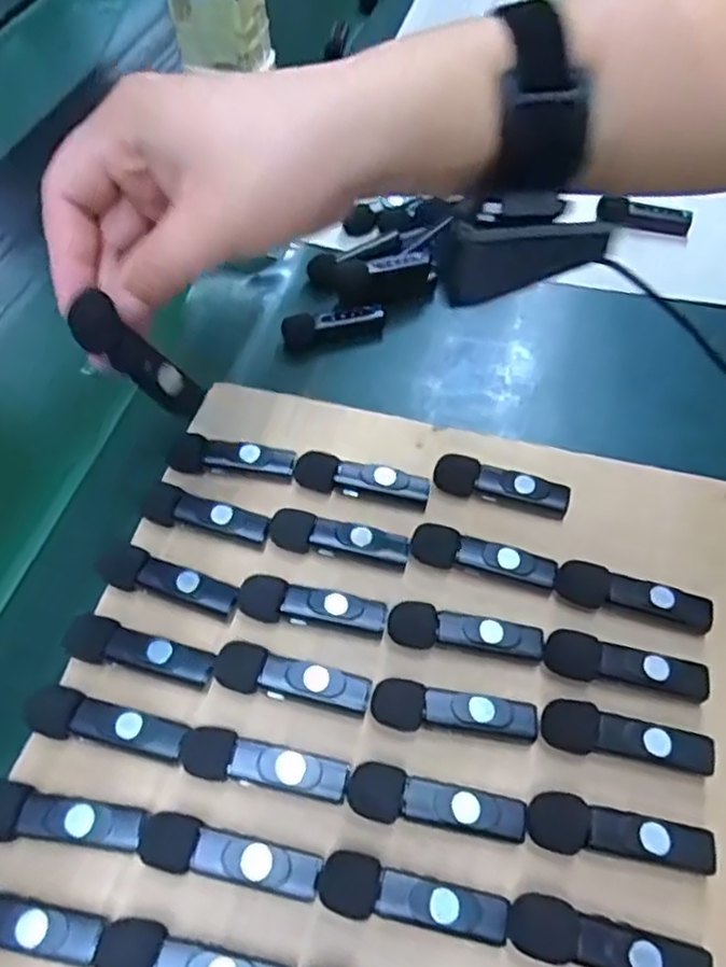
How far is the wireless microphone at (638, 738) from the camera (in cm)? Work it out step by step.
Edge pixels: (540, 720), (715, 755)
True size across the view: about 6.9 cm
Size in the image = sqrt((715 - 540)^2 + (755 - 720)^2) = 178 px
Focal length: about 700 px
Distance = focal length * true size / size in the image = 700 * 6.9 / 178 = 27.1 cm
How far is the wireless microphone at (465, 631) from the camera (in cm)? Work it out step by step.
Edge pixels: (387, 622), (543, 639)
True size across the view: about 6.7 cm
Size in the image = sqrt((543 - 387)^2 + (639 - 622)^2) = 157 px
Distance = focal length * true size / size in the image = 700 * 6.7 / 157 = 29.9 cm
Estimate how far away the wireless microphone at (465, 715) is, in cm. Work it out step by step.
Edge pixels: (370, 699), (538, 731)
True size across the view: about 6.8 cm
Size in the image = sqrt((538 - 370)^2 + (731 - 699)^2) = 171 px
Distance = focal length * true size / size in the image = 700 * 6.8 / 171 = 27.8 cm
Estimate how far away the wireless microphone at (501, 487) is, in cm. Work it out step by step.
Edge pixels: (433, 470), (568, 504)
True size across the view: about 6.7 cm
Size in the image = sqrt((568 - 433)^2 + (504 - 470)^2) = 139 px
Distance = focal length * true size / size in the image = 700 * 6.7 / 139 = 33.7 cm
